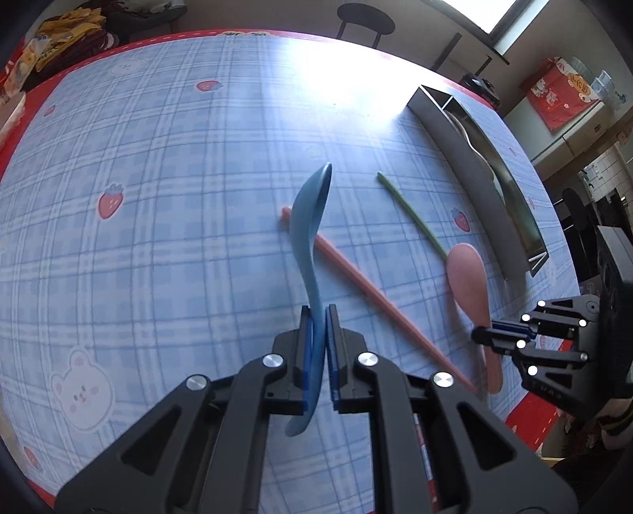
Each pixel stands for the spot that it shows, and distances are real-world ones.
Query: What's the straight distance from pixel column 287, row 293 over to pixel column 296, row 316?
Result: 15 millimetres
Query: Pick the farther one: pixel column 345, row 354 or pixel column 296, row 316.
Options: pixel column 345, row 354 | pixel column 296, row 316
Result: pixel column 296, row 316
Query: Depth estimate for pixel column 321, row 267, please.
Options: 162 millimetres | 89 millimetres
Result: 162 millimetres
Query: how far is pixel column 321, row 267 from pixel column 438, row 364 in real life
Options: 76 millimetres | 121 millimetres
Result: 121 millimetres
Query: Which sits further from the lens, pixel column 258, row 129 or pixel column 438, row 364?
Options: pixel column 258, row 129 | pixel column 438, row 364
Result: pixel column 258, row 129
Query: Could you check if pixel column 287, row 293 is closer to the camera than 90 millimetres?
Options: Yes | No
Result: No
